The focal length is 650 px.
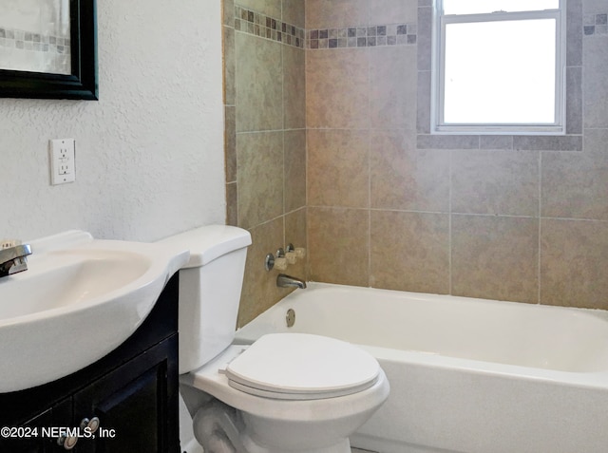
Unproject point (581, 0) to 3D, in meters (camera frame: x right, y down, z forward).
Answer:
(1.19, -0.97, 2.80)

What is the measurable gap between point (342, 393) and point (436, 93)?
5.86ft

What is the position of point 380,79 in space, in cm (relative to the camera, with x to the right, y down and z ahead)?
(37, -72, 318)

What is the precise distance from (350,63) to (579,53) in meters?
1.05

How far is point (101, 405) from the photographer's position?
4.51 feet

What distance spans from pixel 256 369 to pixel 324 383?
0.22 metres

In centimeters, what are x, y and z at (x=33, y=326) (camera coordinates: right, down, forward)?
(-45, 16, 107)

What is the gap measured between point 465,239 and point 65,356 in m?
2.31

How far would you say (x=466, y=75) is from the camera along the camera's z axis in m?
3.17

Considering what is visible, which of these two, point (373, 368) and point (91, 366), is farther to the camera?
point (373, 368)

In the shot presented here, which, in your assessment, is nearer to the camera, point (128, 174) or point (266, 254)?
point (128, 174)

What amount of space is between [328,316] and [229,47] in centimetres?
144

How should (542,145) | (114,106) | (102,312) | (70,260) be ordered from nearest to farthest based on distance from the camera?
(102,312), (70,260), (114,106), (542,145)

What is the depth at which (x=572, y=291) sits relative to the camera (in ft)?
9.80

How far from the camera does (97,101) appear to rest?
1810mm

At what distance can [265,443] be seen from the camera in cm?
204

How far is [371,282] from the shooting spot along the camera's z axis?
334cm

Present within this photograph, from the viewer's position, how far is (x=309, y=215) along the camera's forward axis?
341cm

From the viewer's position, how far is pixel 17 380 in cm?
112

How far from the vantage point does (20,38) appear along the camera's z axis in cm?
153

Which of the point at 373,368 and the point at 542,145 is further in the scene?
the point at 542,145

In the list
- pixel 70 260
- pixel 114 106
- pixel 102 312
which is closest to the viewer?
pixel 102 312

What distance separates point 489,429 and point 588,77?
157 centimetres
